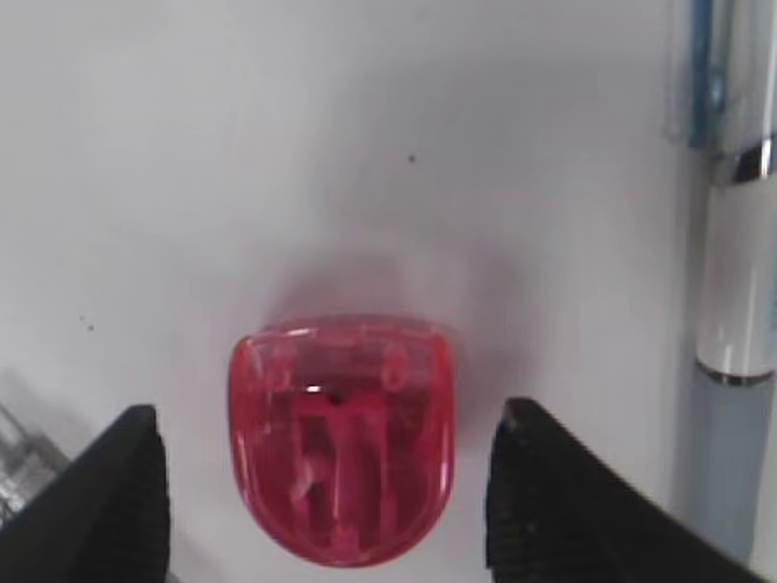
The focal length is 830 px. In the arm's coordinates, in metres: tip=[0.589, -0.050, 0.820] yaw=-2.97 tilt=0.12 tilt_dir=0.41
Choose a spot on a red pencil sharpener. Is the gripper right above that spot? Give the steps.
Red pencil sharpener: at (339, 400)
Spot straight below the gripper: (329, 382)
Offset right in the image ≈ 0.001 m
Offset up in the image ≈ -0.003 m
Image right, in the arm's axes = (cos(yaw), sin(yaw)) = (cos(-2.97), sin(-2.97)) = (-0.985, -0.171)
Image up, in the arm's axes = (-sin(yaw), cos(yaw)) = (0.171, -0.985)
Move = offset right × image right + offset up × image up = 0.001 × (-0.985, -0.171) + (-0.003) × (0.171, -0.985) = (-0.001, 0.003) m
Target = tip + move = (0.589, -0.050) + (-0.001, 0.003) = (0.588, -0.047) m
Length of the move = √((-0.001)² + 0.003²) = 0.003 m
Lined up (within 0.02 m)? 0.003 < 0.02, so yes
